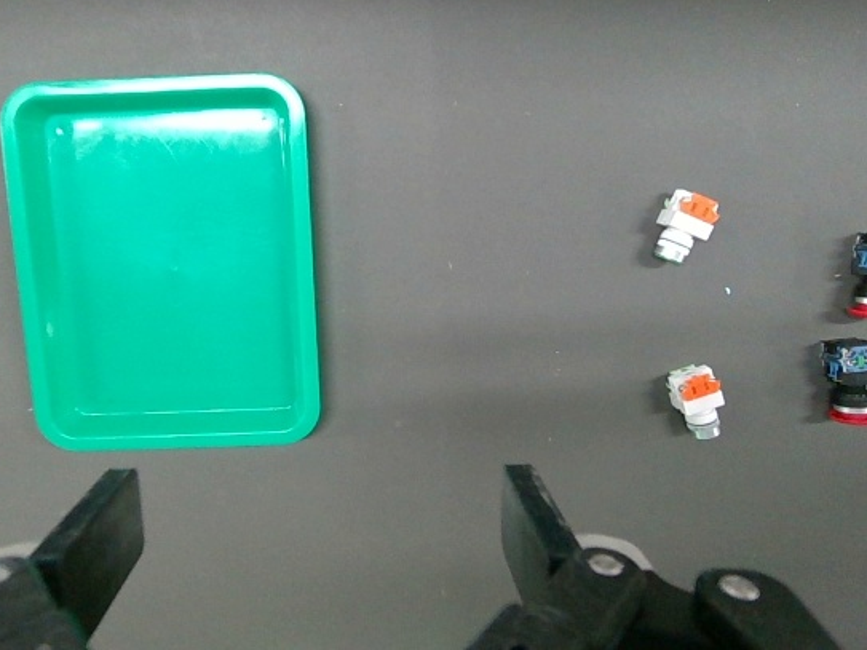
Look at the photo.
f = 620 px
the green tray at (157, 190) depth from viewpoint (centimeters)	56.2
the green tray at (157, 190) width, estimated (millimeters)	263
